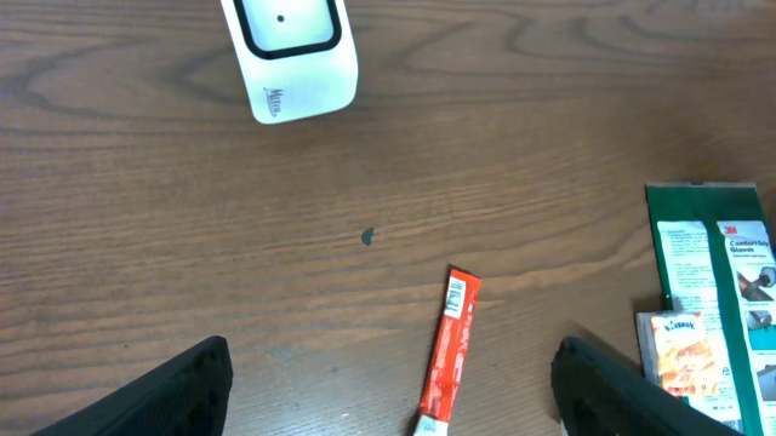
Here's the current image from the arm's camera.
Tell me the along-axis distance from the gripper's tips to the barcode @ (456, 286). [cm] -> That'd be 21.2 cm.
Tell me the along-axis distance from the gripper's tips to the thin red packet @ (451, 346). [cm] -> That'd be 18.0 cm.
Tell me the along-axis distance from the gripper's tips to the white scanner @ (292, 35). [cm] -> That'd be 25.1 cm.
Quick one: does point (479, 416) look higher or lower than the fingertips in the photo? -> Point (479, 416) is lower in the photo.
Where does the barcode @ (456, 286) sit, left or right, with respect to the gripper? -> Right, that's it.
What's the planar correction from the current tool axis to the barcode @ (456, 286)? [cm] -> The in-plane displacement from the gripper axis to the barcode @ (456, 286) amounts to 5.7 cm right and 13.2 cm down.
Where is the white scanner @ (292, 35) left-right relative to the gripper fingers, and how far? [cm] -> 7.3 cm left or so.
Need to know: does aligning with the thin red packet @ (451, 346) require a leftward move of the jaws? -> no
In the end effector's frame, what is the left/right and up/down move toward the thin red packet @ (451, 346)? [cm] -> It's 5.2 cm right and 17.1 cm down in the gripper's frame.
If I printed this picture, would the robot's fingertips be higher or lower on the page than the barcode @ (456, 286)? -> The robot's fingertips are lower in the picture.
